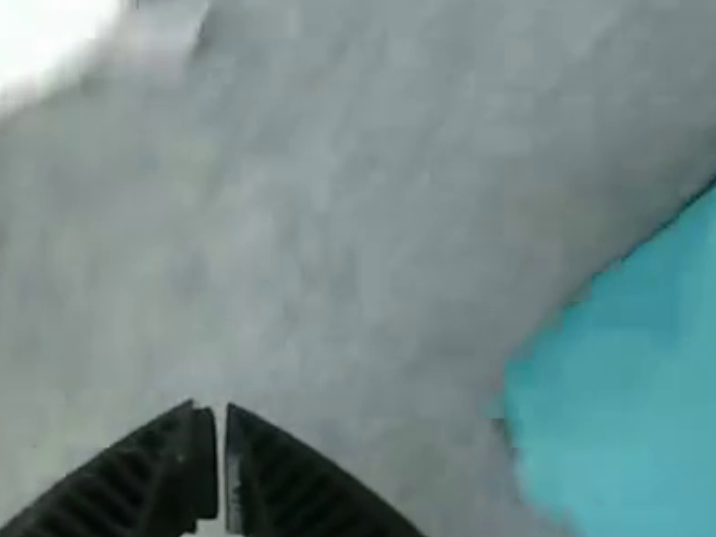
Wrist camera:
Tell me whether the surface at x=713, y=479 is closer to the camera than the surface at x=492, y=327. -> Yes.
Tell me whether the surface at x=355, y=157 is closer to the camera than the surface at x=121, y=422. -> Yes.
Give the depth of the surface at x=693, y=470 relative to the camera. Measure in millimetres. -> Its depth is about 173 millimeters.
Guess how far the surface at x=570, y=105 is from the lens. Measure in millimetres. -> Approximately 178 millimeters.
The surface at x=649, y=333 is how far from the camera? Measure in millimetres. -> I'd estimate 165 millimeters.
